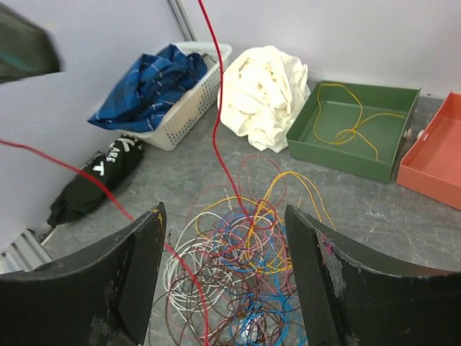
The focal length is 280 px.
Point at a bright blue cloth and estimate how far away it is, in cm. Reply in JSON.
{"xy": [155, 82], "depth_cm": 61.9}
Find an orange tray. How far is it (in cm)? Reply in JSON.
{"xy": [433, 154], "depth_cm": 49.7}
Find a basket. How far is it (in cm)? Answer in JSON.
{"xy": [191, 107], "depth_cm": 69.9}
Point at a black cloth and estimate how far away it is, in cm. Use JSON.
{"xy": [81, 197], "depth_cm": 67.8}
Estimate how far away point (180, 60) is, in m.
0.698
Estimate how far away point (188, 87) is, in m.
0.674
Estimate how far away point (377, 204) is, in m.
0.479
